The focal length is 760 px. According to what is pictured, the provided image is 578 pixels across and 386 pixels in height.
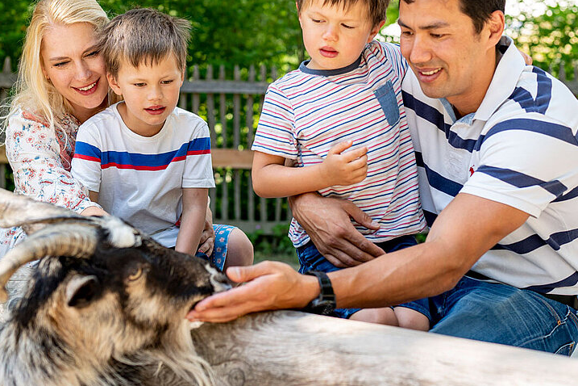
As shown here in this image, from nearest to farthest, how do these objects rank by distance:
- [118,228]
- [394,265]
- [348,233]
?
1. [118,228]
2. [394,265]
3. [348,233]

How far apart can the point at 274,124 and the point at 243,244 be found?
0.81 m

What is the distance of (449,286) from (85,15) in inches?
83.8

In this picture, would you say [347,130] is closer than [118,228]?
No

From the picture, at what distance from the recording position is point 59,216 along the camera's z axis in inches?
77.7

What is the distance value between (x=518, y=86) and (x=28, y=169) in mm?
2104

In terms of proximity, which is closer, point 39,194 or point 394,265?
point 394,265

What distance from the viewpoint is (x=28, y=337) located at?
6.73 ft

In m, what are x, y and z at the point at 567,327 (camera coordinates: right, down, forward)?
(1.07, 0.52, 2.96)

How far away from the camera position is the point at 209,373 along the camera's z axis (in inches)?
84.4

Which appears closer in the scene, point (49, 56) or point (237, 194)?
point (49, 56)

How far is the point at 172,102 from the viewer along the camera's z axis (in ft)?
11.1

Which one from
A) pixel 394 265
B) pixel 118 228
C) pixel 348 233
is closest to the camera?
pixel 118 228

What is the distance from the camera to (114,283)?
6.50ft

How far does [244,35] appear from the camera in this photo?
9.57m

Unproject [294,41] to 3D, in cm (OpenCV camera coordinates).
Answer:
(7, -200, 1007)

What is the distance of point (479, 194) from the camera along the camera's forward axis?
101 inches

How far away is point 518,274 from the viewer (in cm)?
304

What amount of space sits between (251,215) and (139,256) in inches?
260

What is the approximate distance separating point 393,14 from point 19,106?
7.81 meters

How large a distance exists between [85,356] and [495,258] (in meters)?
1.73

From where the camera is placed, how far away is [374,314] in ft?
9.37

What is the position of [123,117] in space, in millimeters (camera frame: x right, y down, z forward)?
(-772, -352, 3507)
